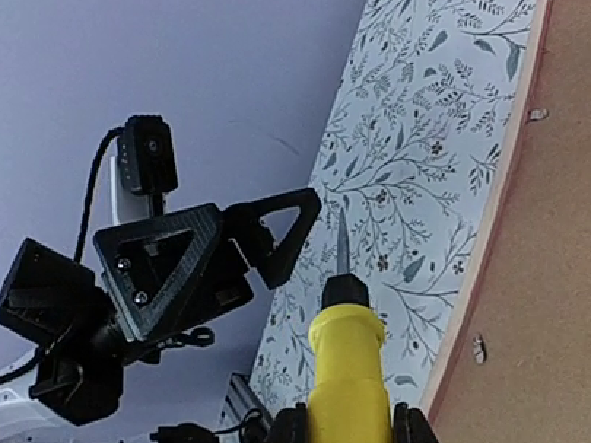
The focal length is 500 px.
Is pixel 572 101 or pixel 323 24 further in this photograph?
pixel 323 24

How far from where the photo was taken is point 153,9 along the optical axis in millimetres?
649

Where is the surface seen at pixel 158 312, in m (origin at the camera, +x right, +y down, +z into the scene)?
(-0.072, 0.048, 0.251)

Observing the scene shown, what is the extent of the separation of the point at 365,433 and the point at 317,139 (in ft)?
2.33

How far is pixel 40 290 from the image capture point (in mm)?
315

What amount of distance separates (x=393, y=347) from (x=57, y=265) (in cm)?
29.7

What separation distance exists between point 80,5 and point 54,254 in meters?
0.45

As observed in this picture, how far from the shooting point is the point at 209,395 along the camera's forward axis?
773 millimetres

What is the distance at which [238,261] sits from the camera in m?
0.36

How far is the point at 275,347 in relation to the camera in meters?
0.67

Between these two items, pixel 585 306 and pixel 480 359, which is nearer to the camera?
pixel 585 306

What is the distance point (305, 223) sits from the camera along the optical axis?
32.4 cm

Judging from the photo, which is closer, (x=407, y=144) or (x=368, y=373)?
(x=368, y=373)

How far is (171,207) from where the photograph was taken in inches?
27.86

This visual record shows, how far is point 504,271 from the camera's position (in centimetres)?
33.5

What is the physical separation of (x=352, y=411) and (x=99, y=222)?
2.118ft

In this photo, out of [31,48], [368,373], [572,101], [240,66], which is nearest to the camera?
[368,373]

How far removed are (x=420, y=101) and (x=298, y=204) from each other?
253 mm

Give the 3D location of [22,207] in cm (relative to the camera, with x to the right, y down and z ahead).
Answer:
(-38.0, -1.2, 62.4)

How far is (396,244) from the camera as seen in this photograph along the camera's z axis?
483mm

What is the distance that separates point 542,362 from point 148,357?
0.953 ft

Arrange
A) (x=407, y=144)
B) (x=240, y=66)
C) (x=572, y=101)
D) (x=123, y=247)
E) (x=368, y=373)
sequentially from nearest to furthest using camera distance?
(x=368, y=373) → (x=123, y=247) → (x=572, y=101) → (x=407, y=144) → (x=240, y=66)

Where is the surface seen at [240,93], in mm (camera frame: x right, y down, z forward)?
(-84, -187, 717)
